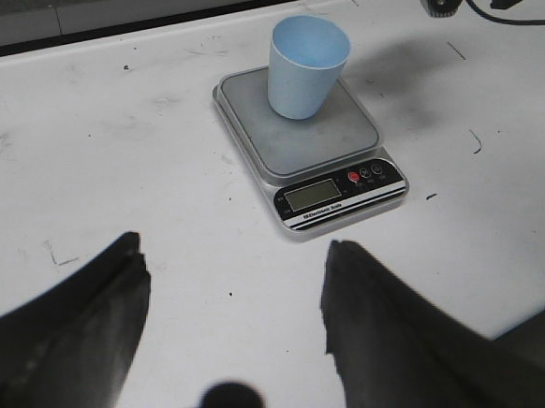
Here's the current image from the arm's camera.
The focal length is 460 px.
(1) For the gripper to line itself up with the scale located at (323, 169), does it need to move left or right?
A) right
B) left
Solution: A
(2) On which side of the gripper does the cup appear in the picture, right or left?
A) right
B) left
Solution: A
(3) Up or down: where is the cup in the image relative to the scale located at (323, 169)?
A) down
B) up
Solution: B
